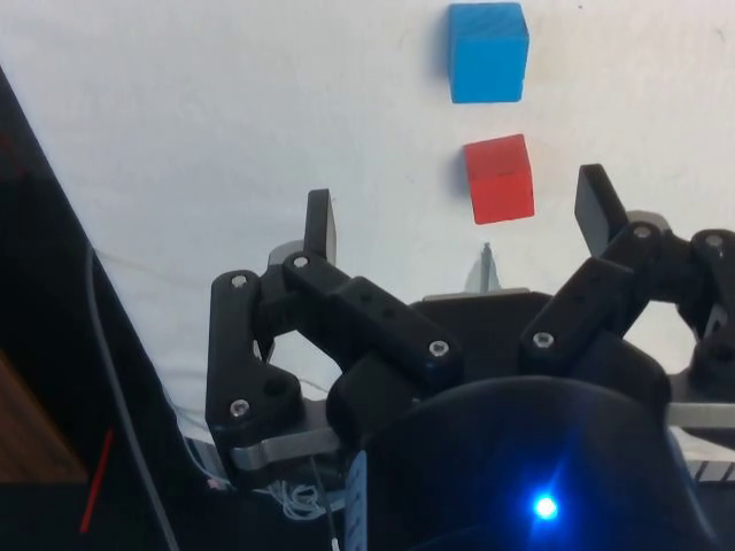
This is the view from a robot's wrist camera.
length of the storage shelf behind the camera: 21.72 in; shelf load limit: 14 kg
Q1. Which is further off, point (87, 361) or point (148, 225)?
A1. Point (87, 361).

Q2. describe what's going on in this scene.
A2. a black two-fingered gripper with a glowing blue light is open over a white surface. a red block and a blue block sit on the surface in front of it. off to the left it's dark, with a cable running along the edge.

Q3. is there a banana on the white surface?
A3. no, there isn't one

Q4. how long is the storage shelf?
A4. 21.72 in

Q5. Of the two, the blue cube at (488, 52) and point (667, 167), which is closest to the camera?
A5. The blue cube at (488, 52).

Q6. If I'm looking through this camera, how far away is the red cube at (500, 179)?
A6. 548 mm.

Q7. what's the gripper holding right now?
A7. nothing, it's open and empty

